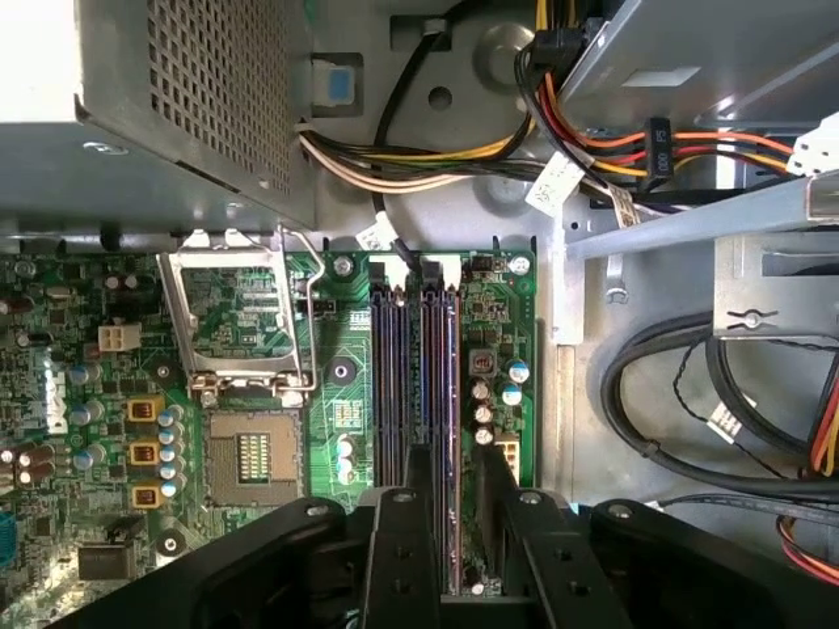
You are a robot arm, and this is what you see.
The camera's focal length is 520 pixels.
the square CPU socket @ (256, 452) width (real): 3.7 cm
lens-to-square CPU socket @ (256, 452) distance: 21.9 cm
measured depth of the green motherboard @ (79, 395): 21.8 cm
